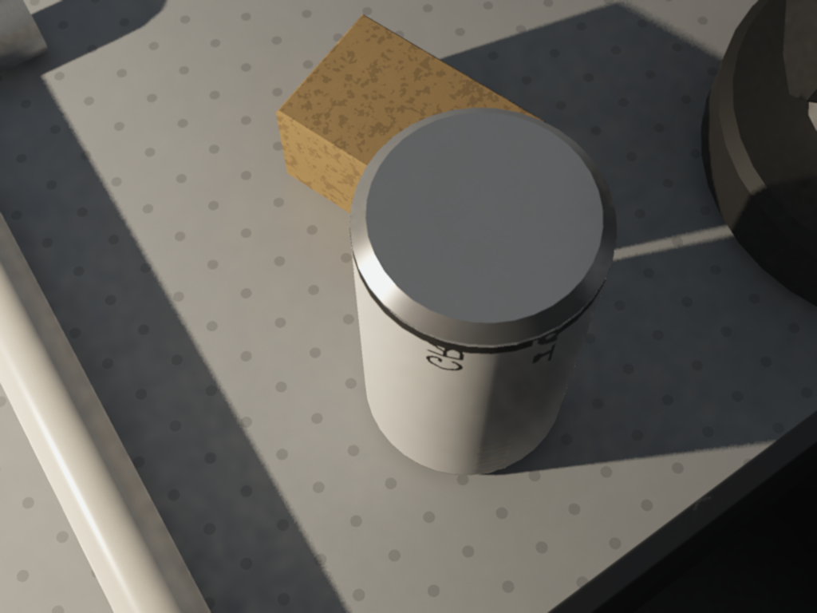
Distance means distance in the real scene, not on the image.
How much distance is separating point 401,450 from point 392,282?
11.5 cm

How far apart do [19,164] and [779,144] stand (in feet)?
0.88

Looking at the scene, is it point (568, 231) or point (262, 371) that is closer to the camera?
point (568, 231)

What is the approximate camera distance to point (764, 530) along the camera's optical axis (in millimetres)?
381

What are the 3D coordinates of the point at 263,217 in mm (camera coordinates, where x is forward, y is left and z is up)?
(430, 52, 32)

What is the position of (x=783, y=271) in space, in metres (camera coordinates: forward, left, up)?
(0.408, -0.128, 0.012)

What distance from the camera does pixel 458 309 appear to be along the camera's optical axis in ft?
0.93

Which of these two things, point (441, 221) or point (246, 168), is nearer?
point (441, 221)

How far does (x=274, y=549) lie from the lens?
1.254 ft

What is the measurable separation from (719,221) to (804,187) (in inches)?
1.59

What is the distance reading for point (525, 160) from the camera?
0.979 feet

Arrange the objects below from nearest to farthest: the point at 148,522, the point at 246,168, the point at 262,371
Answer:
the point at 148,522 < the point at 262,371 < the point at 246,168

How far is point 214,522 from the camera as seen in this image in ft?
1.26

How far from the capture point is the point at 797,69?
0.35 m

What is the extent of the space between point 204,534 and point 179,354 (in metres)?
0.06

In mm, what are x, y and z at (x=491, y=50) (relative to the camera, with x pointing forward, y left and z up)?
(458, -32, 98)

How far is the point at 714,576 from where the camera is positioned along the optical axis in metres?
0.38

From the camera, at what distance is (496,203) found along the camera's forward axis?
0.29 m

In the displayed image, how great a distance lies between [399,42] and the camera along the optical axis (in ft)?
1.34

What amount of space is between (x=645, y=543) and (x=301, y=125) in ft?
0.73

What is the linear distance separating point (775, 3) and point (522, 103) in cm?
9.6

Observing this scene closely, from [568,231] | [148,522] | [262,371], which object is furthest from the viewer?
[262,371]
